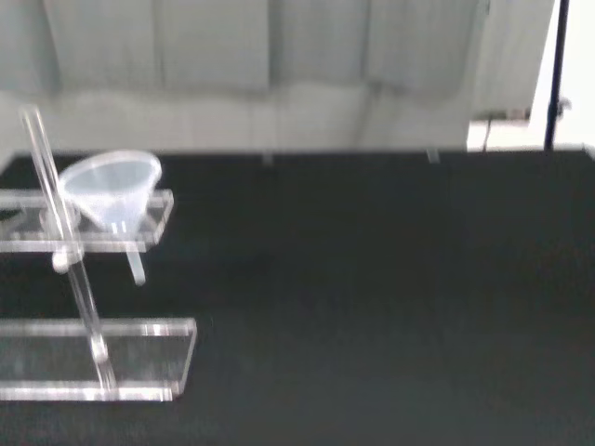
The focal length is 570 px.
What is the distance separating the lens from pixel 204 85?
131.8 centimetres

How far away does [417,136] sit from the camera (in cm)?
141.8

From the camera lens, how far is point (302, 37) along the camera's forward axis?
1254mm

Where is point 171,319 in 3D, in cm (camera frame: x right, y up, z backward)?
(-15.6, -11.6, -69.3)

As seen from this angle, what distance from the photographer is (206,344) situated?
65.6cm

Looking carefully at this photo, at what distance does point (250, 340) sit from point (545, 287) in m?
0.378

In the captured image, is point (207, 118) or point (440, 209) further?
point (207, 118)

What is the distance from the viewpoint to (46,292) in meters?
0.741

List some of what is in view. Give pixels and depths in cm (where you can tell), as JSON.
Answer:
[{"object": "stand", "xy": [94, 357], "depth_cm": 63.2}, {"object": "funnel", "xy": [112, 190]}]

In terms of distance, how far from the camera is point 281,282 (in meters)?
0.744

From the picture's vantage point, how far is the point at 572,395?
585mm

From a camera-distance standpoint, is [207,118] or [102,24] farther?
[207,118]

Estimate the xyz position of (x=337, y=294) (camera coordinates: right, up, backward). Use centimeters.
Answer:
(4.7, -9.0, -72.2)

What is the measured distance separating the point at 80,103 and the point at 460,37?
90.0 centimetres

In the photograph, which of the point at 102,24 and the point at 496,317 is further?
the point at 102,24

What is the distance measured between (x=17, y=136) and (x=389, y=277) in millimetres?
1126

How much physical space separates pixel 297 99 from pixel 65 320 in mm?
826

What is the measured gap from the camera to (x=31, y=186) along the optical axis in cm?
97.9
